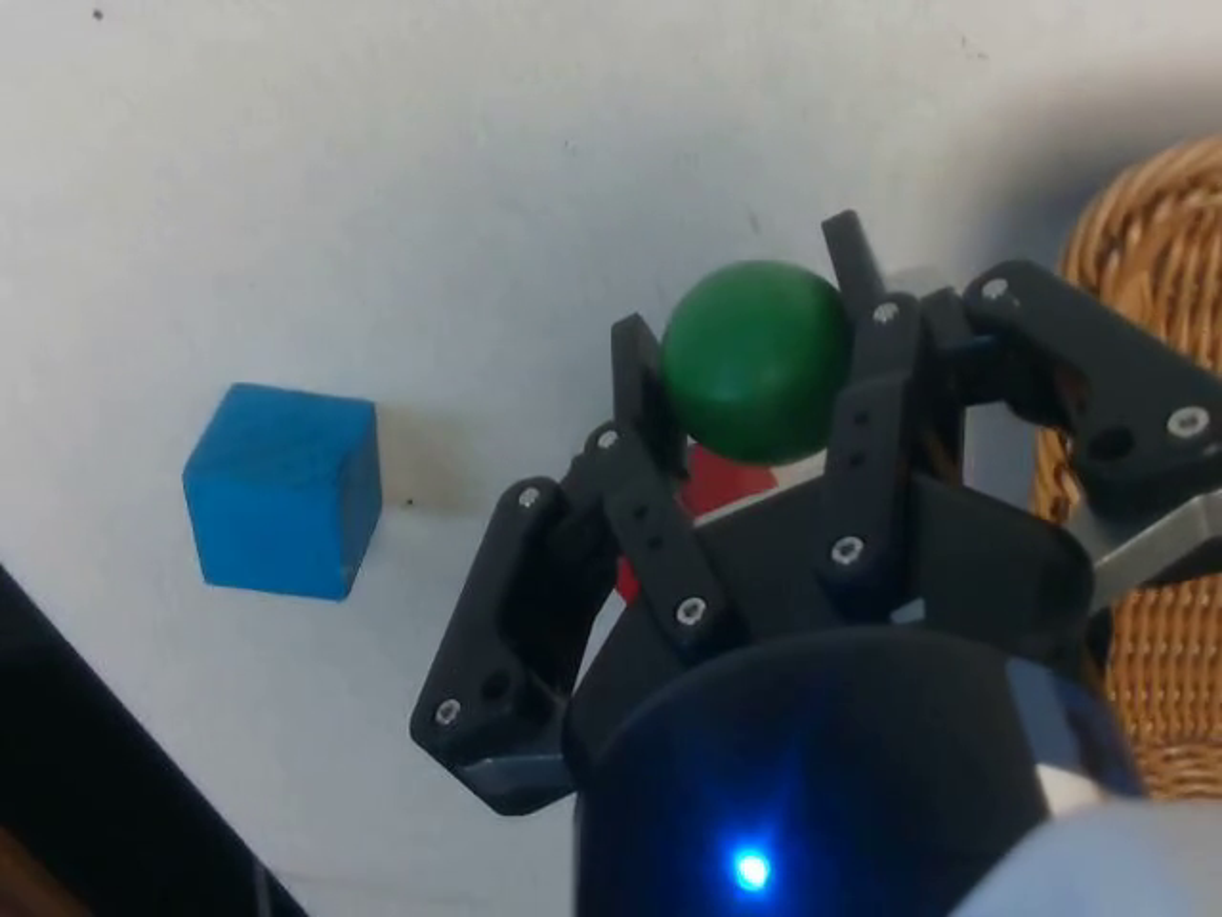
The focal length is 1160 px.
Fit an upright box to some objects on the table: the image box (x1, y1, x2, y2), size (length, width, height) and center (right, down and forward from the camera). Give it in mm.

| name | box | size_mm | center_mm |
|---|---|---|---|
| blue cube | [183, 384, 382, 600] | [51, 47, 51] | [-107, 9, 394] |

